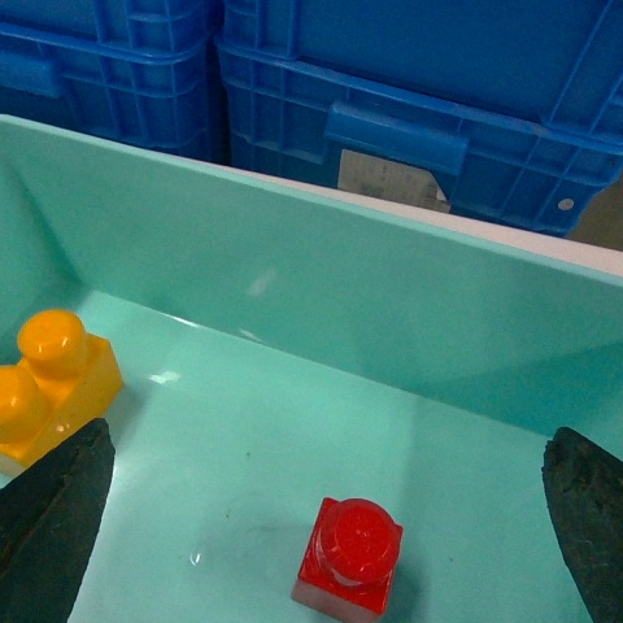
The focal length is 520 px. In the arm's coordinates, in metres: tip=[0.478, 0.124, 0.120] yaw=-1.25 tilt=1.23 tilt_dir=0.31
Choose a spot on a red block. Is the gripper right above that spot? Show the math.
Red block: at (349, 556)
Spot straight below the gripper: (295, 580)
Gap right in the picture ≈ 0.016 m
Gap up in the picture ≈ 0.002 m
Picture right, in the arm's axes = (cos(yaw), sin(yaw)) = (cos(-1.25), sin(-1.25)) = (0.315, -0.949)
Picture up, in the arm's axes = (-sin(yaw), cos(yaw)) = (0.949, 0.315)
Move = gap right × picture right + gap up × picture up = 0.016 × (0.315, -0.949) + 0.002 × (0.949, 0.315) = (0.007, -0.015) m
Goal = tip + move = (0.478, 0.124) + (0.007, -0.015) = (0.485, 0.109) m
Length of the move = √(0.007² + (-0.015)²) = 0.017 m
Lined up (within 0.02 m)? 0.017 < 0.02, so yes
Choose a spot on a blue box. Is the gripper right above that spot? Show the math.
Blue box: at (378, 74)
Spot straight below the gripper: (295, 580)
Gap right in the picture ≈ 0.058 m
Gap up in the picture ≈ 0.326 m
Picture right, in the arm's axes = (cos(yaw), sin(yaw)) = (cos(-1.25), sin(-1.25)) = (0.315, -0.949)
Picture up, in the arm's axes = (-sin(yaw), cos(yaw)) = (0.949, 0.315)
Move = gap right × picture right + gap up × picture up = 0.058 × (0.315, -0.949) + 0.326 × (0.949, 0.315) = (0.328, 0.048) m
Goal = tip + move = (0.478, 0.124) + (0.328, 0.048) = (0.806, 0.172) m
Length of the move = √(0.328² + 0.048²) = 0.331 m
Lined up (within 0.02 m)? 0.331 ≥ 0.02, so no
